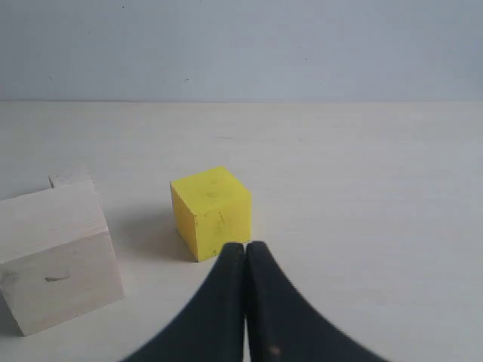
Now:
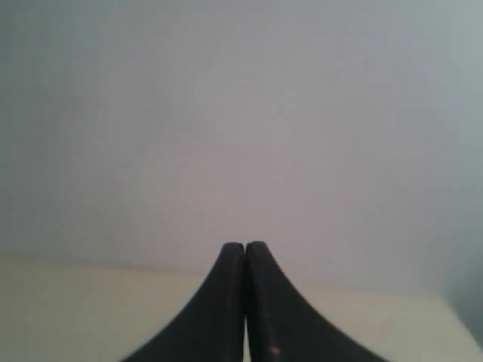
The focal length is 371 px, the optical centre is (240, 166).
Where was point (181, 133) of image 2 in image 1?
out of view
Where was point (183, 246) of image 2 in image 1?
[191, 65]
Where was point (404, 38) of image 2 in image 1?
out of view
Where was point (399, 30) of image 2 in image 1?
out of view
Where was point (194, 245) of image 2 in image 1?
[203, 62]
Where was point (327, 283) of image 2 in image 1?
[357, 92]
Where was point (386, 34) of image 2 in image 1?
out of view
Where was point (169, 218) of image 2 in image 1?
[169, 28]
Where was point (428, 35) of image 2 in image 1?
out of view
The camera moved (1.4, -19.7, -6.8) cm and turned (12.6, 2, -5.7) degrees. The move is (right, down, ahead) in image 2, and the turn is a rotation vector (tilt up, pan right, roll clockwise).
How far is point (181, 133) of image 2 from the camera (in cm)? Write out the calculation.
Same point in image 1: out of view, so can't triangulate
Estimated depth ≈ 63.1 cm
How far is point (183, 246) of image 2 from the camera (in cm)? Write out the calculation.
Same point in image 1: (191, 65)
Lens distortion: small
Without the rotation = (191, 65) rotated by (-12.6, -2, 5.7) degrees = (186, 144)
Shift in y = 144 - 246 = -102 px
Pixels from centre = 144 - 166 = -22 px
Depth = (focal length * move down - pixels from centre * move ahead) / shift = (371 * (-19.7) - (-22) * (-6.8)) / (-102) = (-7308.7 - 149.6) / (-102) = -7458.3 / (-102) = 73.1 cm
